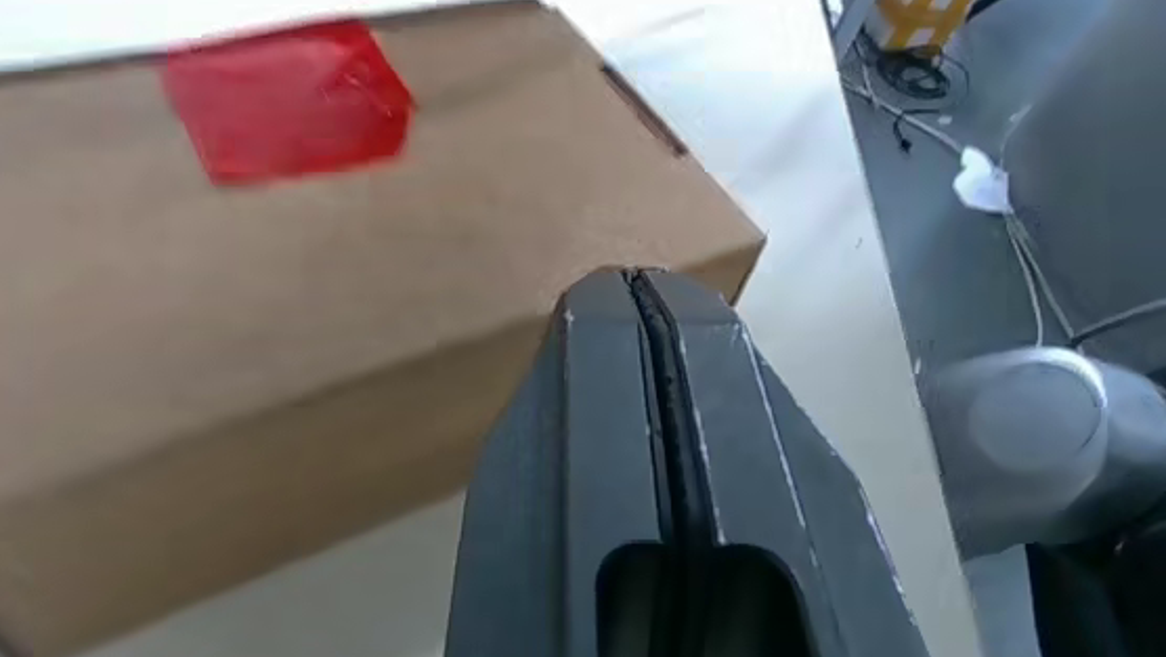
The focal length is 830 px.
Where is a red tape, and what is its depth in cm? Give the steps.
Pixel: (303, 101)
Edges: (185, 124), (403, 82)
Apparent span = √((403 − 185)² + (124 − 82)²) = 222 px
Real span ≈ 4.4 cm
Depth = focal length × real span ÷ apparent span = 830 × 4.4 ÷ 222 = 16.5 cm
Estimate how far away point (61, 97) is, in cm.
15.9
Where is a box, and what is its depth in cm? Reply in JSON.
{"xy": [177, 380], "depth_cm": 11.9}
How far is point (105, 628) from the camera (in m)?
0.140
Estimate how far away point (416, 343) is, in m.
0.131
